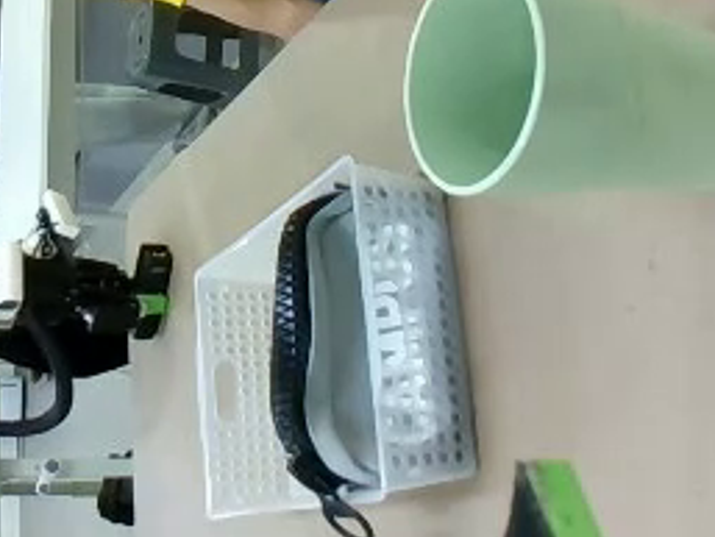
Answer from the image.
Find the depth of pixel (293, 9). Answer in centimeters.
around 96.0 centimeters
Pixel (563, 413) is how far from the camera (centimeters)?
around 54.9 centimeters
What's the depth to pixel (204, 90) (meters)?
around 2.710 meters
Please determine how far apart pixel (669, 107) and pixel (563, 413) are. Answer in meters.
around 0.229 meters
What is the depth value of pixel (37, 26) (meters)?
around 2.053 meters
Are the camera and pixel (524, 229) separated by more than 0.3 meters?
yes
